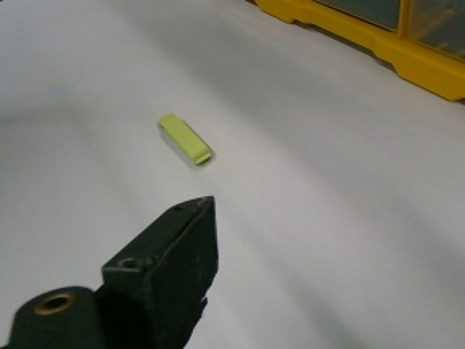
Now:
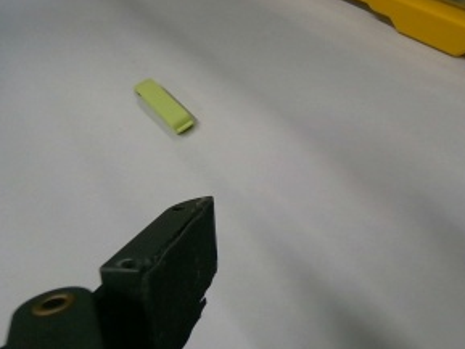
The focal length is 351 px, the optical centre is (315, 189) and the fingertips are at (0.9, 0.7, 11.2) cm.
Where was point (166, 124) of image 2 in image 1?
[186, 155]
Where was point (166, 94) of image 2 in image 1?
[187, 128]
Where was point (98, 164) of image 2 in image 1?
[122, 189]
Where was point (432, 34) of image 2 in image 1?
[430, 81]
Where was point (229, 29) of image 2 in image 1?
[247, 70]
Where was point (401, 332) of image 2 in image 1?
[398, 340]
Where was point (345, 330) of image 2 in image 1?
[344, 337]
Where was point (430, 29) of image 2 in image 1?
[428, 76]
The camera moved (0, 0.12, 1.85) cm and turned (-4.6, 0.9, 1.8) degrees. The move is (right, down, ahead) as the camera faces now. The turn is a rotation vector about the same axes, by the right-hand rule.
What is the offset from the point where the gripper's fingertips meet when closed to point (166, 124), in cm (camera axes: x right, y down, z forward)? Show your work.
In image 1: (186, 155)
Lens distortion: small
Corrected for the turn = (186, 155) rotated by (4.6, -0.9, -1.8) degrees = (177, 130)
Disparity in x = 177 - 166 = 11 px
Pixels from centre = 177 - 315 = -138 px
Depth = (focal length × move right - pixels from centre × move ahead) / disparity = (351 × 0 - (-138) × 1.85) / 11 = (0 - (-255.3)) / 11 = 255.3 / 11 = 23.2 cm
Right of the camera = (x - centre x) × depth / focal length = (166 - 315) × 23.2 / 351 = -9.8 cm
Down from the camera = (y - centre y) × depth / focal length = (124 - 189) × 23.2 / 351 = -4.3 cm
Offset = (right, down, depth) - fingertips = (-9.8, -4.3, 23.2) - (0.9, 0.7, 11.2) = (-10.7, -5.0, 12.0) cm
If I closed now, would that point be between the fingertips? no
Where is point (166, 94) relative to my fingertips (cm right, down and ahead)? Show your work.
In image 1: (187, 128)
Lens distortion: small, but there's too little parallax to triangulate reliably
Estimated depth ≈ 23.2 cm
Right of the camera = (x - centre x) × depth / focal length = (166 - 315) × 23.2 / 351 = -9.8 cm
Down from the camera = (y - centre y) × depth / focal length = (94 - 189) × 23.2 / 351 = -6.3 cm
Offset = (right, down, depth) - fingertips = (-9.8, -6.3, 23.2) - (0.9, 0.7, 11.2) = (-10.7, -7.0, 12.0) cm
If I closed now, would that point be between the fingertips? no
